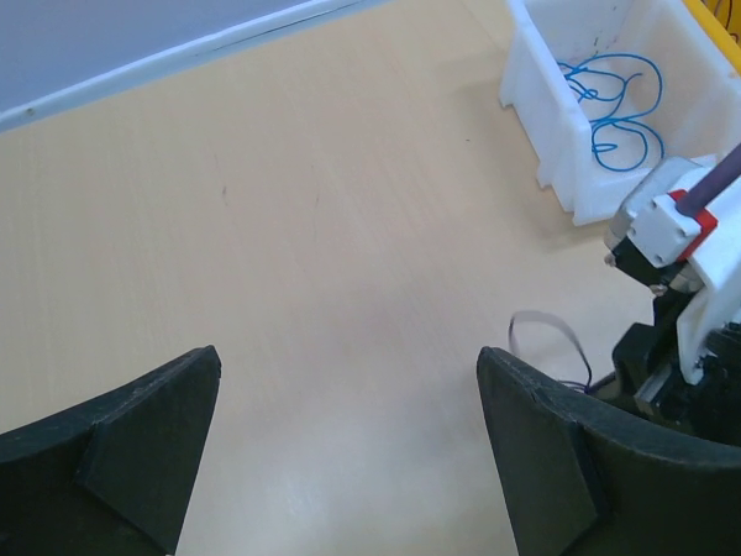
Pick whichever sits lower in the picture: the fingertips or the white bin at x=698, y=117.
the fingertips
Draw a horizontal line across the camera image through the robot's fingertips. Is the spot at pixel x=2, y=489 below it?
yes
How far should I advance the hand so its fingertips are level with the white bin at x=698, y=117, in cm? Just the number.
25.5
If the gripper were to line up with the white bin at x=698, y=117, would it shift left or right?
right
